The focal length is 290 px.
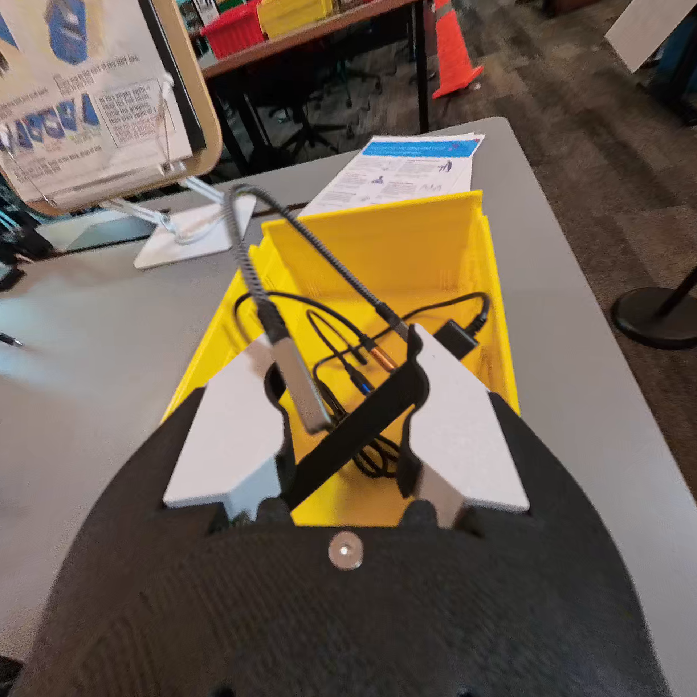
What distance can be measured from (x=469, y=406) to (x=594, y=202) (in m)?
1.764

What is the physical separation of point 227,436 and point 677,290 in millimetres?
1291

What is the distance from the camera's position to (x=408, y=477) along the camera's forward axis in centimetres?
7.7

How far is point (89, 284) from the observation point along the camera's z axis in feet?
1.814

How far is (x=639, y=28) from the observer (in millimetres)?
1548

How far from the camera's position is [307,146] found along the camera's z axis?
2.378 metres

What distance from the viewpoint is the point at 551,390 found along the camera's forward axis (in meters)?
0.241

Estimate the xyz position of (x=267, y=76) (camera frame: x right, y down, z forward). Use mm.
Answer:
(-402, -1340, 1442)

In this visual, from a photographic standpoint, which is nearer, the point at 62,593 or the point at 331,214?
the point at 62,593

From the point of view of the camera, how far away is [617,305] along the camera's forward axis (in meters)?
0.999

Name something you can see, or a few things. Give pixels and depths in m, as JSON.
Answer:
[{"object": "grey table", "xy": [558, 339], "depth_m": 0.263}, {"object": "black bar-shaped hub", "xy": [354, 434], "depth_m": 0.132}, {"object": "plug", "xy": [394, 320], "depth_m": 0.181}, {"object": "black adapter", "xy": [456, 339], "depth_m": 0.129}, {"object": "silver hub", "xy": [298, 384], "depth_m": 0.090}, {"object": "yellow bin", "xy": [376, 241], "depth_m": 0.296}]

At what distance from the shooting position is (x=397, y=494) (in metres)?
0.224

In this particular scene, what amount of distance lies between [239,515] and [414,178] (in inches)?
20.75

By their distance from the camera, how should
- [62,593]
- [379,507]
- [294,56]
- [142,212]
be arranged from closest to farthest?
[62,593] → [379,507] → [142,212] → [294,56]

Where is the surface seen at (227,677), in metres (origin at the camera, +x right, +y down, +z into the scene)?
(-0.016, 0.042, 0.038)

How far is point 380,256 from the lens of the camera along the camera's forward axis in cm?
30.8

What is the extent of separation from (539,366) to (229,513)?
0.272 meters
